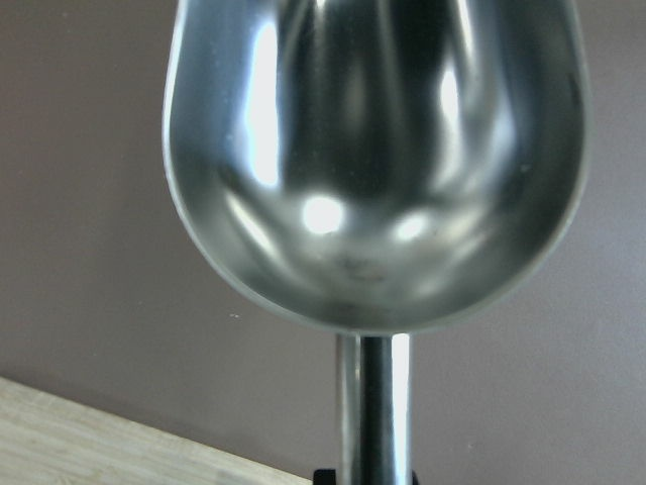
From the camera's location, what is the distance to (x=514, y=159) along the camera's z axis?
0.114 metres

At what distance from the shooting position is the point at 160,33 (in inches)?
10.63

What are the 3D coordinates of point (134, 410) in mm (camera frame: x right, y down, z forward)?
(-130, 116, 319)

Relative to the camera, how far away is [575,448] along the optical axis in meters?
0.345

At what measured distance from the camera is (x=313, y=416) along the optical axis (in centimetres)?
32.6

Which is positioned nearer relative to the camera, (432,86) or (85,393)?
(432,86)

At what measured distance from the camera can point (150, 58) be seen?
27.3 centimetres

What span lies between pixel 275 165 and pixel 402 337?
0.051m

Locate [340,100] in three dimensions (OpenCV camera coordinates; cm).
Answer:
(0.4, -3.4, 11.3)

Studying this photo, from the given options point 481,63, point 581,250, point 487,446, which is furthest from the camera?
point 487,446

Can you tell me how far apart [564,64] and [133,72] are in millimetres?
233

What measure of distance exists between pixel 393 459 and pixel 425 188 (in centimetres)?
6.3

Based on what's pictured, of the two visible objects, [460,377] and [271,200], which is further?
[460,377]

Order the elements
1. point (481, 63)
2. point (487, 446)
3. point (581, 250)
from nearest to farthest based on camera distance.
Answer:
point (481, 63) < point (581, 250) < point (487, 446)

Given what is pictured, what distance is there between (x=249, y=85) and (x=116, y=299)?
0.232 metres

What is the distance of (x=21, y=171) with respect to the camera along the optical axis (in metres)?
0.282

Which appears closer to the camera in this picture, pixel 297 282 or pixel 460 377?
pixel 297 282

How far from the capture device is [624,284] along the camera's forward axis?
0.319 meters

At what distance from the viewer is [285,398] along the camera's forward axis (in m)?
0.322

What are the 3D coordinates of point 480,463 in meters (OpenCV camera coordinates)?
(0.115, 0.164, 0.344)

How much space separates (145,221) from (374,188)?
218 mm

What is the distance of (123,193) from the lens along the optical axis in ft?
0.946

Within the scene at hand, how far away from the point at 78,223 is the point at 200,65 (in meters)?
0.219
